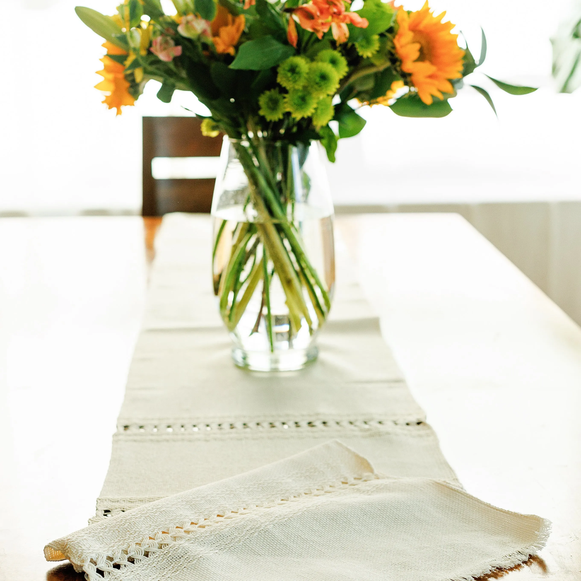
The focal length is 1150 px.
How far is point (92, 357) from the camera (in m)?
1.410
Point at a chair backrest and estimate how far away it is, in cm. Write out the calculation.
Location: (176, 147)
Edge pixels: (176, 117), (176, 211)
Size in pixels = 211 - 117 = 94 px
Real size: about 18.7 cm
Depth = focal length * real size / size in pixels = 1150 * 18.7 / 94 = 228.8 cm
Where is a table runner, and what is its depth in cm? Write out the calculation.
Location: (247, 405)
Edge pixels: (128, 379), (422, 411)
Size in pixels = sqrt((422 - 128)^2 + (411 - 379)^2) = 296 px
Real size: about 33.2 cm
Depth = focal length * real size / size in pixels = 1150 * 33.2 / 296 = 129.0 cm
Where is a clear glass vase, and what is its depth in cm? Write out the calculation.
Location: (272, 251)
Edge pixels: (270, 141), (276, 369)
Size in pixels = sqrt((276 - 270)^2 + (369 - 141)^2) = 228 px
Real size: about 26.1 cm
Depth = focal length * real size / size in pixels = 1150 * 26.1 / 228 = 131.6 cm
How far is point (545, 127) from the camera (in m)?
2.935
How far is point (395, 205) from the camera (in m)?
2.959
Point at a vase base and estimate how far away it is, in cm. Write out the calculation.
Location: (275, 359)
Edge pixels: (234, 360), (315, 358)
Size in pixels = sqrt((315 - 234)^2 + (360 - 358)^2) = 81 px
Real size: about 9.7 cm
Depth = focal length * real size / size in pixels = 1150 * 9.7 / 81 = 137.7 cm
